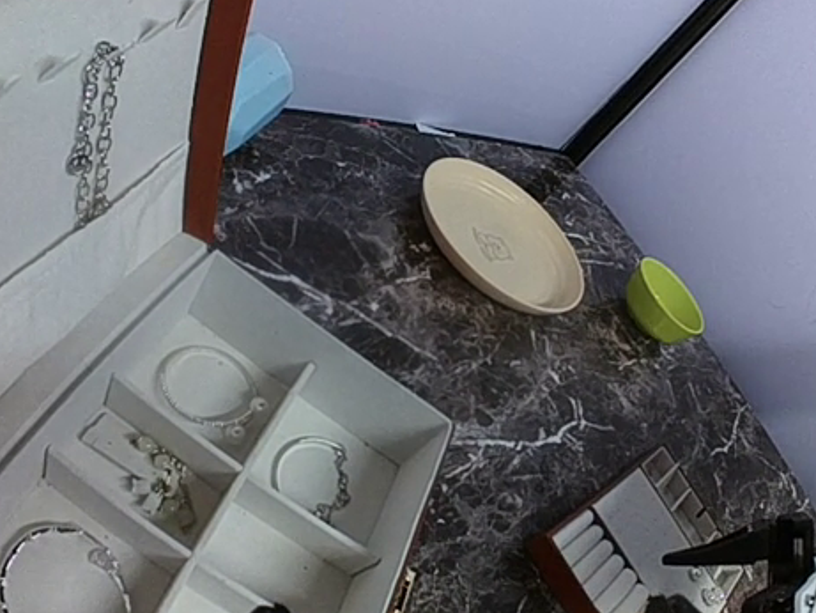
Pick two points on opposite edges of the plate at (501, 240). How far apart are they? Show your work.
Actual span ≈ 19.5 cm
Opposite edges: (428, 167), (570, 309)
Apparent span = √((570 − 428)² + (309 − 167)²) = 201 px
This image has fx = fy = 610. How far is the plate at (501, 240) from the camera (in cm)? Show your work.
Depth = focal length × actual span / apparent span = 610 × 19.5 / 201 = 59.2 cm
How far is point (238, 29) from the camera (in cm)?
23.8
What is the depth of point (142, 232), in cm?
26.4
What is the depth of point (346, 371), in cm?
33.3
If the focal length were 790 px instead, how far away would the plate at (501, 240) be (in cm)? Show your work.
Depth = focal length × actual span / apparent span = 790 × 19.5 / 201 = 76.6 cm
